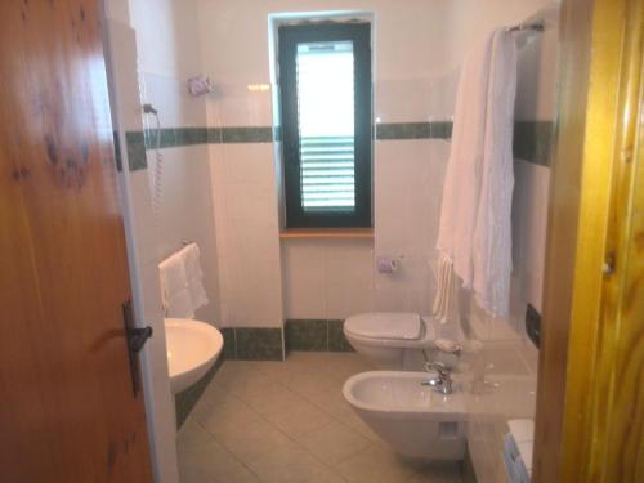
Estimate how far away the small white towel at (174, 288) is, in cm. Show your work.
Edge pixels: (170, 256), (183, 318)
True size ≈ 27.4 cm
Size in pixels = √((183 − 170)² + (318 − 256)²) = 63 px
Focal length ≈ 490 px
Depth = focal length × true size / size in pixels = 490 × 27.4 / 63 = 213.1 cm
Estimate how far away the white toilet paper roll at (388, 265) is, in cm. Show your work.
Edge pixels: (376, 265), (398, 264)
True size ≈ 13.7 cm
Size in pixels = √((398 − 376)² + (265 − 264)²) = 22 px
Depth = focal length × true size / size in pixels = 490 × 13.7 / 22 = 305.1 cm
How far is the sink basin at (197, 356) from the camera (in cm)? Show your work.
Edge pixels: (176, 318), (176, 393)
True size ≈ 27.8 cm
Size in pixels = 393 − 318 = 75 px
Depth = focal length × true size / size in pixels = 490 × 27.8 / 75 = 181.6 cm
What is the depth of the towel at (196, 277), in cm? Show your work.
Edge pixels: (188, 243), (200, 308)
True size ≈ 31.3 cm
Size in pixels = √((200 − 188)² + (308 − 243)²) = 66 px
Depth = focal length × true size / size in pixels = 490 × 31.3 / 66 = 232.4 cm
